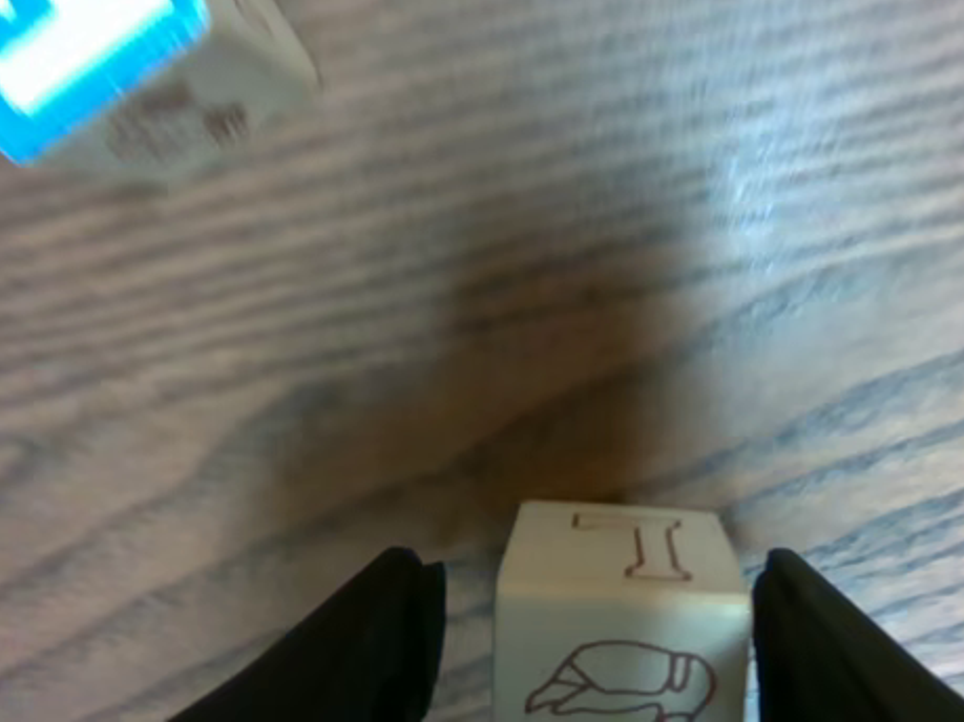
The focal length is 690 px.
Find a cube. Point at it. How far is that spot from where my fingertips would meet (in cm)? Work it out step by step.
Where the fingertips would meet: at (566, 587), depth ≈ 9.5 cm
Cube: at (624, 613), depth ≈ 7.8 cm
Ahead = object depth - fingertip depth = 7.8 - 9.5 = -1.7 cm
Right of the fingertips ≈ 0.7 cm
Down from the fingertips ≈ -0.3 cm
Distance = sqrt(ahead^2 + right^2 + down^2) = sqrt((-1.7)^2 + 0.7^2 + (-0.3)^2) = 1.9 cm
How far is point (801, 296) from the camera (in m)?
0.104
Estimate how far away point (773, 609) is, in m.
0.083
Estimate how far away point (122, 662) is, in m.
0.118
